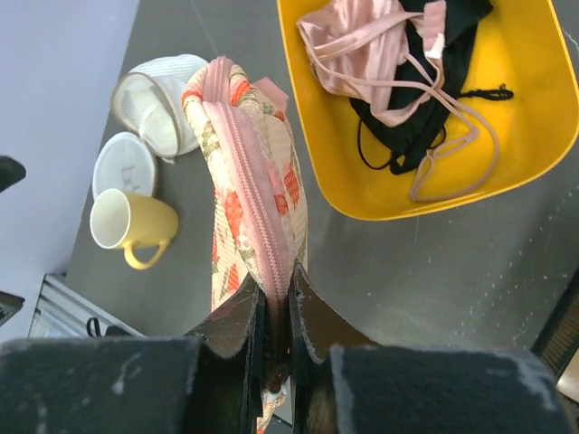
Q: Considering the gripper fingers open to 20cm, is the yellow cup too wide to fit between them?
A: no
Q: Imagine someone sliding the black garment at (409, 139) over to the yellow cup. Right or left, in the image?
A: left
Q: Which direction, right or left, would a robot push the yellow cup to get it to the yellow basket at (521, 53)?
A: right
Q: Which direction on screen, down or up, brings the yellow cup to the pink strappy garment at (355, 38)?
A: up
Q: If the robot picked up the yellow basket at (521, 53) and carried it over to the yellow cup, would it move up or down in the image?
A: down
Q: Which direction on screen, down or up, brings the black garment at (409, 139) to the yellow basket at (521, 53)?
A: up
